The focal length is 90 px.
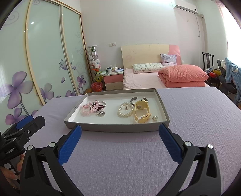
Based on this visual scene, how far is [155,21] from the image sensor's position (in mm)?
1559

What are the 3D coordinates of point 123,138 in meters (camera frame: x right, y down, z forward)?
(0.008, 0.107, 0.225)

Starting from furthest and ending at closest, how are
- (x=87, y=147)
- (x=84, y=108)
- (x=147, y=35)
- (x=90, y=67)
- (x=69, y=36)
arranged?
1. (x=90, y=67)
2. (x=147, y=35)
3. (x=69, y=36)
4. (x=84, y=108)
5. (x=87, y=147)

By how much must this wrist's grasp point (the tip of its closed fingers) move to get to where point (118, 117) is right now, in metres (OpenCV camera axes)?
(-0.006, 0.028, 0.173)

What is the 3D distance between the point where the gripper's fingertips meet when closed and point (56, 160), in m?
0.098

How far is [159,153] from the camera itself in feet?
0.555

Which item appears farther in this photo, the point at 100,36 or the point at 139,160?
the point at 100,36

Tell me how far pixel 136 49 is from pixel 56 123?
2115mm

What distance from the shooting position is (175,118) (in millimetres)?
252

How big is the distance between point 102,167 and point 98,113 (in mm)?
206

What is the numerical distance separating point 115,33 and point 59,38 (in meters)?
1.278

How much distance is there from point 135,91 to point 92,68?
1.928 meters

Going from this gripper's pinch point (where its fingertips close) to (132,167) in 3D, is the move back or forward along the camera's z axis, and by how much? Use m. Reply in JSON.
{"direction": "forward", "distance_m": 0.022}

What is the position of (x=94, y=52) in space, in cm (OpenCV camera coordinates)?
(-58.2, -103.7, 188.2)

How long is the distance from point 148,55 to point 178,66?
1.047 m

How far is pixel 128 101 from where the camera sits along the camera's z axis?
1.223 ft

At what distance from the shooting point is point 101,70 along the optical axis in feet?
7.411

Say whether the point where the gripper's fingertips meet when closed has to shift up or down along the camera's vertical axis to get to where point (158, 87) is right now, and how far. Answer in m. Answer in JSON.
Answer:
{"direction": "up", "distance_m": 0.166}

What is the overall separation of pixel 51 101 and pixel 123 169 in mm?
618

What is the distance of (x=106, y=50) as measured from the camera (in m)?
2.019

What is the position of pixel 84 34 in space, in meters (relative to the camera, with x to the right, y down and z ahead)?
(-0.902, -1.607, 1.822)

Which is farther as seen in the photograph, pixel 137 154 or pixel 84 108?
pixel 84 108

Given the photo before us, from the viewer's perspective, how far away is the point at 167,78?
1104 millimetres

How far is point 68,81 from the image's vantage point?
141.5 centimetres

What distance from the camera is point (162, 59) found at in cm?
185.4

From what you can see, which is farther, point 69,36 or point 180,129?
point 69,36

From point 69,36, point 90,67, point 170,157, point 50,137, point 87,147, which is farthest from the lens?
point 90,67
